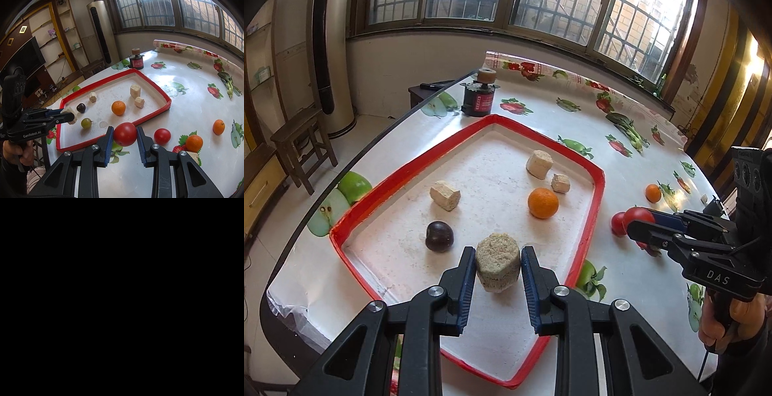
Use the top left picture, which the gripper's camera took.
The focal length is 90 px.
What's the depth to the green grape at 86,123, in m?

Approx. 0.211 m.

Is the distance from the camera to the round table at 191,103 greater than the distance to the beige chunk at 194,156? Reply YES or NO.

YES.

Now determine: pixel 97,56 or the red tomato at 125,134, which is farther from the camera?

Pixel 97,56.

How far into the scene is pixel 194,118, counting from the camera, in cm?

Approx. 18.0 cm.

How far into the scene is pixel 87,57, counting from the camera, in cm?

Approx. 172.7 cm.

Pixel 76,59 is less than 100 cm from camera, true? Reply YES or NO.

NO.

